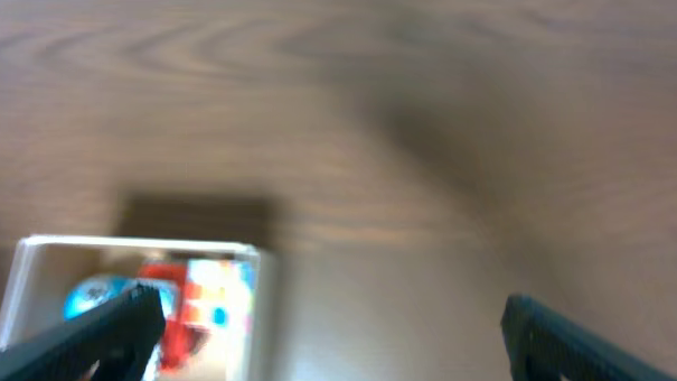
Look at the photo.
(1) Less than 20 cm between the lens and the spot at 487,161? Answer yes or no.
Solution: No
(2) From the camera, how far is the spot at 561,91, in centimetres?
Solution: About 42.1 cm
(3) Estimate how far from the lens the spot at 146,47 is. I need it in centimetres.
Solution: About 44.4 cm
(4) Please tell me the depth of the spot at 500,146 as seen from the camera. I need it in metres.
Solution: About 0.407 m
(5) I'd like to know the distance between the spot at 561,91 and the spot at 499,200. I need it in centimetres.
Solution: About 15.4 cm
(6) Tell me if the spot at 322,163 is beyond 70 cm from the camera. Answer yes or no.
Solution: No
